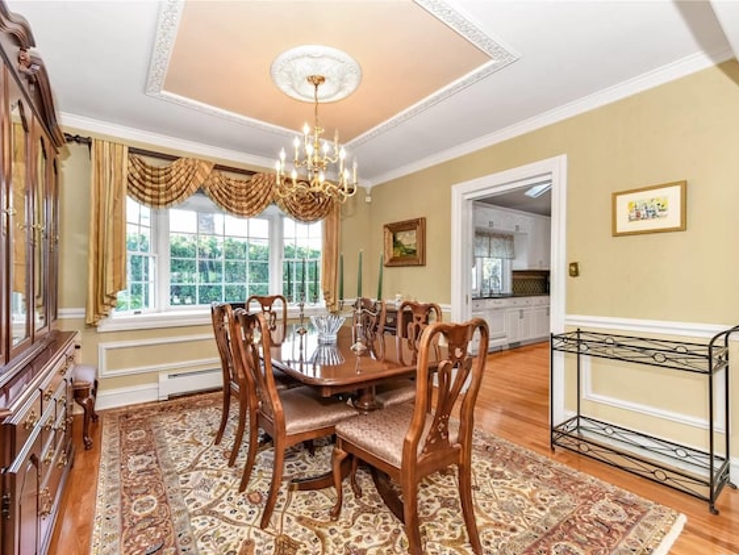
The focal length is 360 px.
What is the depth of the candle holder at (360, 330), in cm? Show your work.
Endpoints: (359, 297), (359, 356)
True size ~ 39.6 cm
Size in the image = 356 - 297 = 59 px
Depth = focal length * true size / size in the image = 360 * 39.6 / 59 = 241.6 cm
